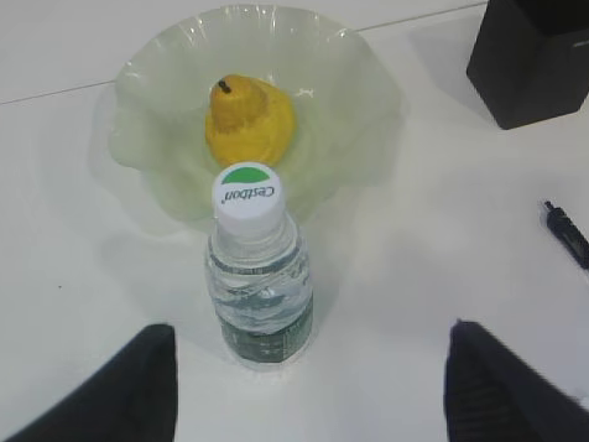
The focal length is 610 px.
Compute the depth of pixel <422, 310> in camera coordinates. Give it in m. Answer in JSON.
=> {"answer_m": 0.425}
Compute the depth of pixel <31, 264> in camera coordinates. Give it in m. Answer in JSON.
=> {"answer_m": 0.450}
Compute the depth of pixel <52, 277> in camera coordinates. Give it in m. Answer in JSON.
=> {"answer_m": 0.444}
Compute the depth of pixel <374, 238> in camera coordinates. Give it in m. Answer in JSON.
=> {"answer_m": 0.456}
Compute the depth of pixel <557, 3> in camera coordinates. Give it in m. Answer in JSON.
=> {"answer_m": 0.437}
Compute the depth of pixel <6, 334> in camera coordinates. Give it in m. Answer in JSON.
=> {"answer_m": 0.423}
